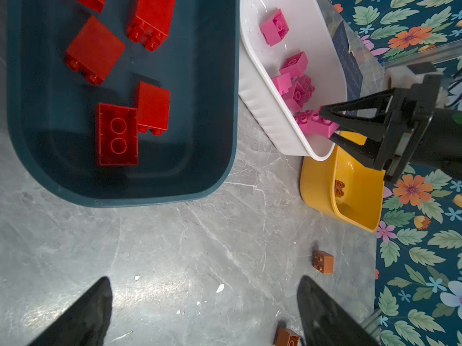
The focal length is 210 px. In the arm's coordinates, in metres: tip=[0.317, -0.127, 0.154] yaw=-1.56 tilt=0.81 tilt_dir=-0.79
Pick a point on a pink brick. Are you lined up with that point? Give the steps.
Pink brick: pixel (275, 28)
Going straight down, the gripper lands at: (124, 229)
Gap right in the image ≈ 0.195 m
Gap up in the image ≈ 0.249 m
Image right, in the arm's axes = (cos(yaw), sin(yaw)) = (cos(-1.56), sin(-1.56)) = (0.011, -1.000)
Image up, in the arm's axes = (-sin(yaw), cos(yaw)) = (1.000, 0.011)
Move = gap right · image right + gap up · image up = 0.195 · (0.011, -1.000) + 0.249 · (1.000, 0.011) = (0.251, -0.192) m
New position = tip + move = (0.317, -0.127) + (0.251, -0.192) = (0.568, -0.319) m
Distance to move = √(0.251² + (-0.192)²) = 0.316 m
Lined up (within 0.02 m)? 0.316 ≥ 0.02, so no
